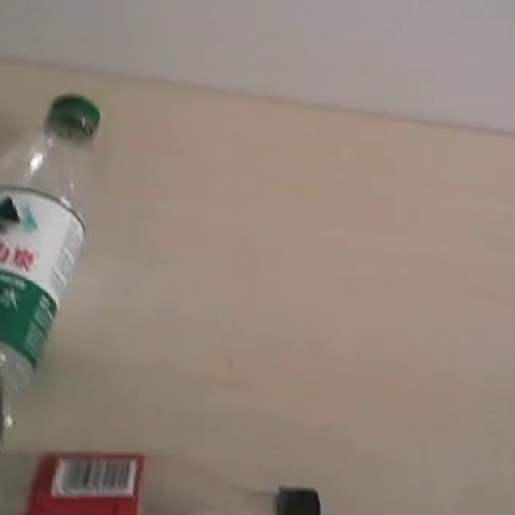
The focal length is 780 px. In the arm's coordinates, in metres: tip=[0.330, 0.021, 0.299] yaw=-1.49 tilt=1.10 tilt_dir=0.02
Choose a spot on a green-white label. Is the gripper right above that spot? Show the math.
Green-white label: at (5, 277)
Spot straight below the gripper: below the picture
Gap right in the picture ≈ -0.130 m
Gap up in the picture ≈ 0.171 m
Picture right, in the arm's axes = (cos(yaw), sin(yaw)) = (cos(-1.49), sin(-1.49)) = (0.081, -0.997)
Picture up, in the arm's axes = (-sin(yaw), cos(yaw)) = (0.997, 0.081)
Move = gap right × picture right + gap up × picture up = -0.130 × (0.081, -0.997) + 0.171 × (0.997, 0.081) = (0.160, 0.143) m
Goal = tip + move = (0.330, 0.021) + (0.160, 0.143) = (0.490, 0.164) m
Length of the move = √(0.160² + 0.143²) = 0.215 m
Lined up (within 0.02 m)? 0.215 ≥ 0.02, so no
